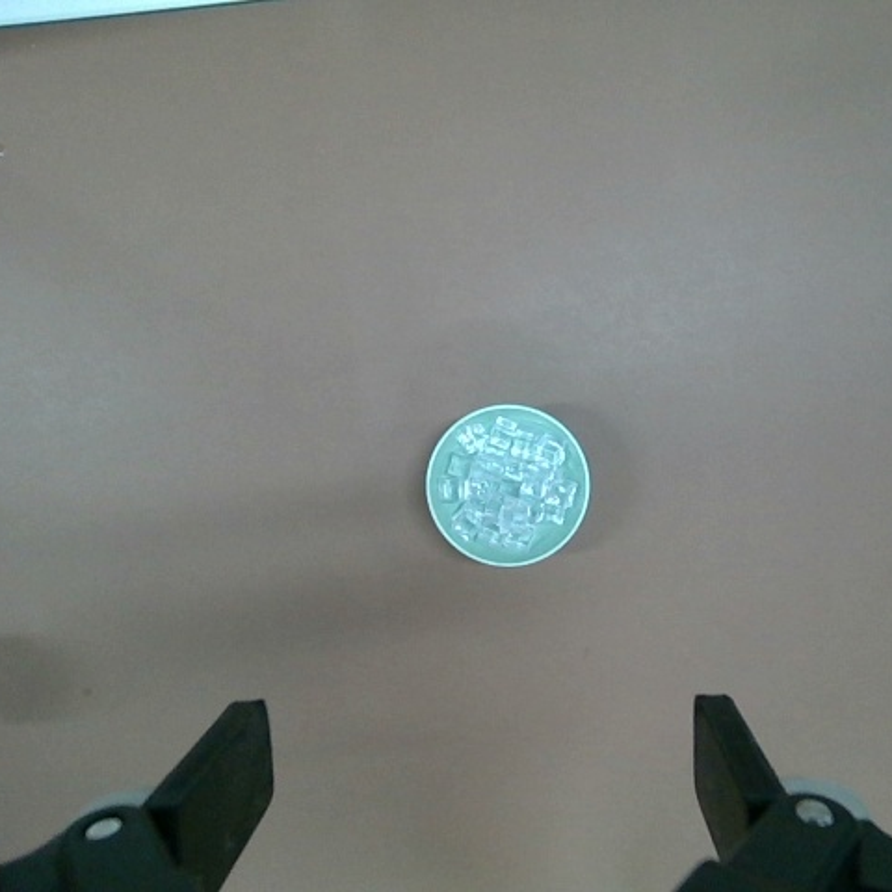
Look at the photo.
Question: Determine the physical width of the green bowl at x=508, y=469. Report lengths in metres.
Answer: About 0.136 m.

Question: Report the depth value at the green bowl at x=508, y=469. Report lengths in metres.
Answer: About 0.612 m.

